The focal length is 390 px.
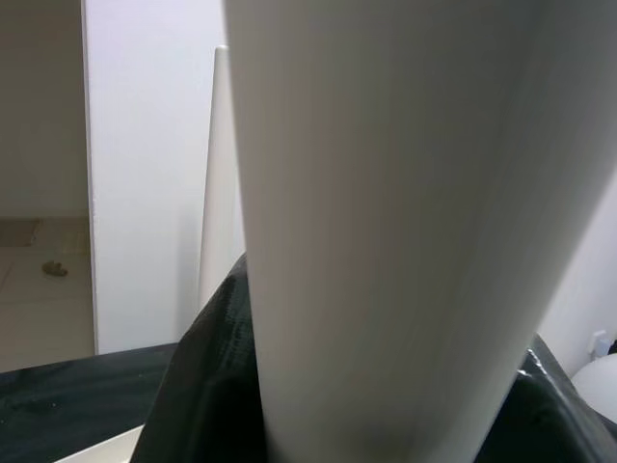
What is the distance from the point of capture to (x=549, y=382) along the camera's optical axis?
67mm

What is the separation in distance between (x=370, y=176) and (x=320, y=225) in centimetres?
1.0

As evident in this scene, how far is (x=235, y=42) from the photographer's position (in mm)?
56

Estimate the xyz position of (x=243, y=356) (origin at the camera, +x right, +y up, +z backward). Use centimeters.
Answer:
(-1.1, -2.0, -6.2)

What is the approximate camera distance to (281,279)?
2.44 inches

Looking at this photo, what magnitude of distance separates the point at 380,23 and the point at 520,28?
0.015 meters

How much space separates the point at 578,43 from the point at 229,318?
0.061 metres

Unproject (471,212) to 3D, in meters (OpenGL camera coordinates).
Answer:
(0.021, 0.002, -0.051)

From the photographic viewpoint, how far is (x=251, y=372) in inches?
2.41

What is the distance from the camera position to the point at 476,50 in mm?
44

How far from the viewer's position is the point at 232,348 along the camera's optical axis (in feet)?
0.204

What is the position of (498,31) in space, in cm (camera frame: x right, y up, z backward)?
(2.1, 2.2, -4.3)

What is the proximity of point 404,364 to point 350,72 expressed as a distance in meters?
0.044

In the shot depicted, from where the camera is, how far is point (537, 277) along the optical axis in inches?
2.26

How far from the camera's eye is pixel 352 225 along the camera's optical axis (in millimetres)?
54

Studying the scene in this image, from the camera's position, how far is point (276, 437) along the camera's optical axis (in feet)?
0.204

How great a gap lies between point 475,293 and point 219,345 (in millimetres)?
40
